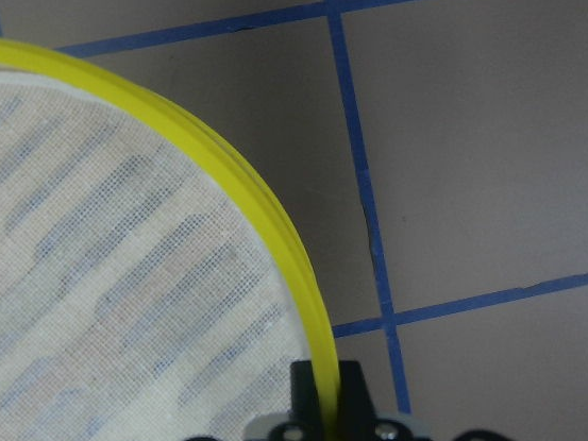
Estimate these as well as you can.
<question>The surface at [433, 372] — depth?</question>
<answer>0.391 m.</answer>
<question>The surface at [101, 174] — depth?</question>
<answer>0.158 m.</answer>
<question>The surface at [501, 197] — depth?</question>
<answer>0.375 m.</answer>
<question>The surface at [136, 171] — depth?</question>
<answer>0.157 m.</answer>
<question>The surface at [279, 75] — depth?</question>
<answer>0.353 m.</answer>
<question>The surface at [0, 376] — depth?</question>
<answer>0.166 m.</answer>
